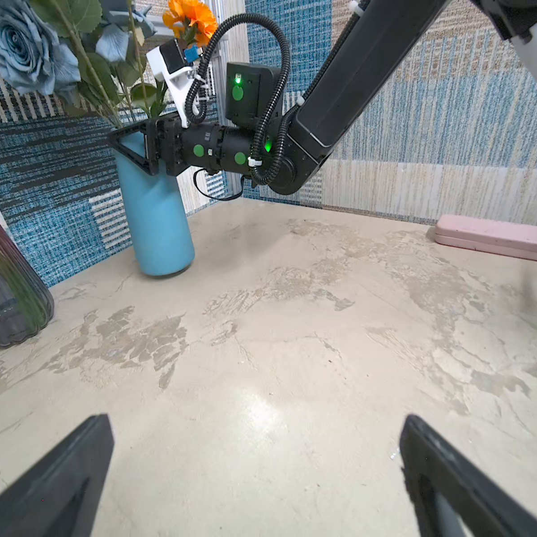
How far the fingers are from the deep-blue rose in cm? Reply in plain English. Measured at the fingertips, my distance to the deep-blue rose is 43.0 cm.
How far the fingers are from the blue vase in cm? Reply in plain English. Measured at the fingertips, my distance to the blue vase is 42.6 cm.
